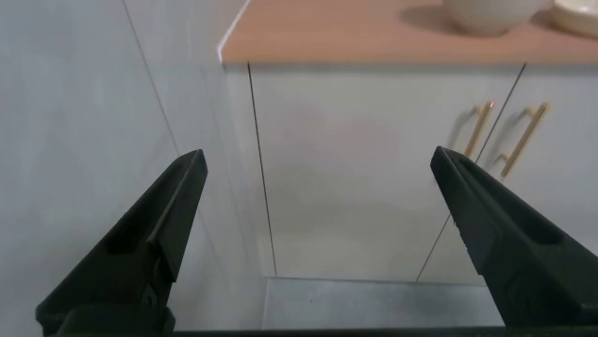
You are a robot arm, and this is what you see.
Point (530, 65) to the bowl seen at (488, 12), how far, in m? Just the number.
0.10
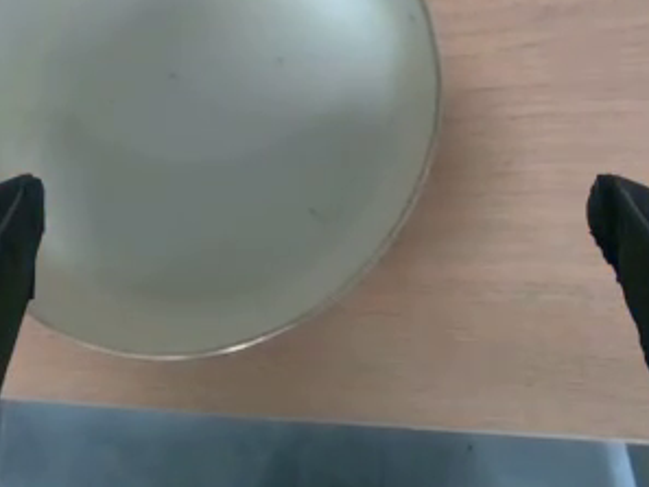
The shallow bowl seen at (195, 114) to point (558, 348), how far, in m? Just the number.
0.14
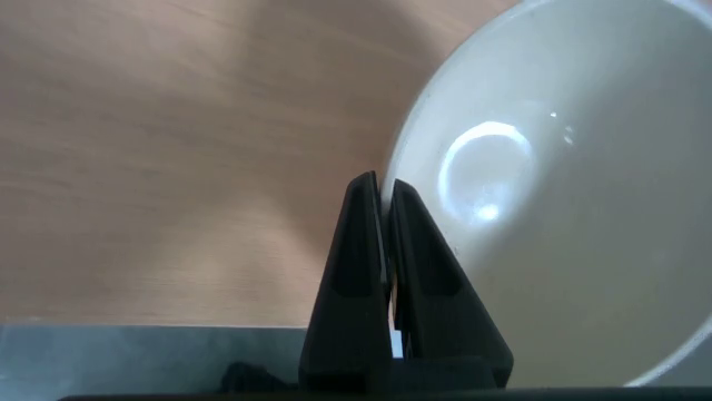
Point (690, 246) to the bowl seen at (556, 212), how far, in m? Just the number.
0.05
